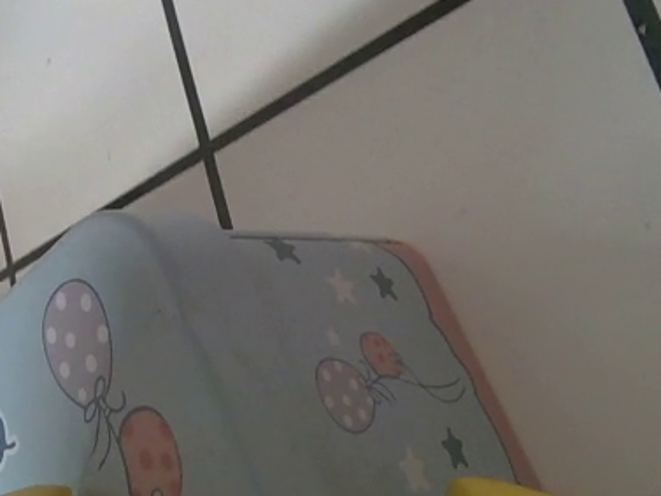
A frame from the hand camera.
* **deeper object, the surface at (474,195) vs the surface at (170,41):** surface at (170,41)
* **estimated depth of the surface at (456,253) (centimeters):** 14
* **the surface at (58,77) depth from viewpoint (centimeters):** 21
